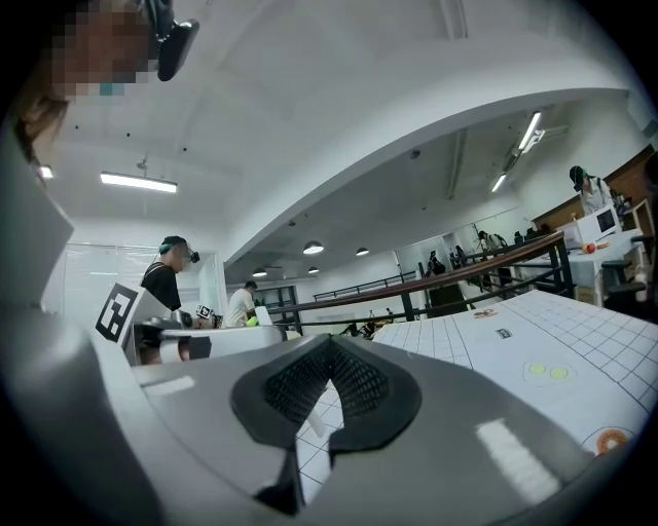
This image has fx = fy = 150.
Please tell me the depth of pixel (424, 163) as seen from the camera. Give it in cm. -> 258.4
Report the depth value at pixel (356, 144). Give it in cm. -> 101.5
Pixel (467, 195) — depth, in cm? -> 361.9
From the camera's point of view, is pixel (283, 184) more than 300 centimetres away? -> No.
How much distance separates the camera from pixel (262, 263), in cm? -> 506.1
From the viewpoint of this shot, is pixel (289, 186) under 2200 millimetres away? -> Yes.
